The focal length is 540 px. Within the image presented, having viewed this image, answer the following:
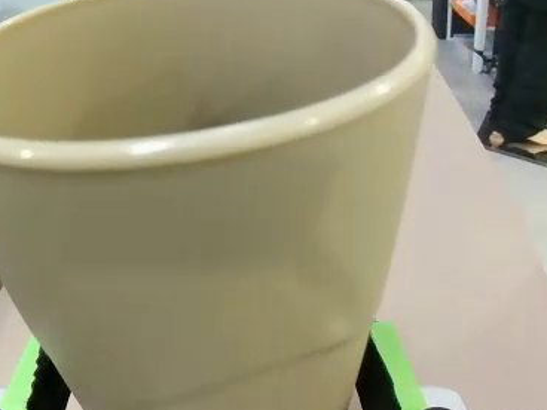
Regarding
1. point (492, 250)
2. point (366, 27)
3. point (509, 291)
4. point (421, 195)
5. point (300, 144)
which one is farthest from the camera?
point (421, 195)

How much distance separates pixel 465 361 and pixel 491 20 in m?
2.69

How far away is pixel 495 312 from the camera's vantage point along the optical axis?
0.24 metres

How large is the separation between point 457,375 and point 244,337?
0.17 metres

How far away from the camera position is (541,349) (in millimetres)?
216

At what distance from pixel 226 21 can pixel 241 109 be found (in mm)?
20

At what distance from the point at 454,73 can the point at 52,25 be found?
8.919 feet

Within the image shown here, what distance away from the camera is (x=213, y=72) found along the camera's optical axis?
0.386 ft

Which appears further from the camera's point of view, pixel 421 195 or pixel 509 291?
pixel 421 195

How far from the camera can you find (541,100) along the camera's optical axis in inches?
72.33

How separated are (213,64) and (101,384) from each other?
7.2 cm

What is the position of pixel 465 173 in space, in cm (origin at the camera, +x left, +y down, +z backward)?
(-12.3, -1.9, -33.0)

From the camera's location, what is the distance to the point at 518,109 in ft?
6.23

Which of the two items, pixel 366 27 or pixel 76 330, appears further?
pixel 366 27

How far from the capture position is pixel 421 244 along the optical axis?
27.7 cm

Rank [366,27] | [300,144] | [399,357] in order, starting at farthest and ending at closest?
1. [399,357]
2. [366,27]
3. [300,144]

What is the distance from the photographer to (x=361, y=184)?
0.206ft

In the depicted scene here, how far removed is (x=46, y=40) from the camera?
0.10 meters

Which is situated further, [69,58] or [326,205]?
[69,58]

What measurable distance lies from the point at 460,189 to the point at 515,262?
68 mm

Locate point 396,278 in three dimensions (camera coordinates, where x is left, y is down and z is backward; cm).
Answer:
(-6.0, 3.6, -25.8)

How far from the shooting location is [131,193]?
0.171 feet

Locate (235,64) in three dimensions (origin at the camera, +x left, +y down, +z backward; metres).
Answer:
(0.008, -0.031, -0.116)
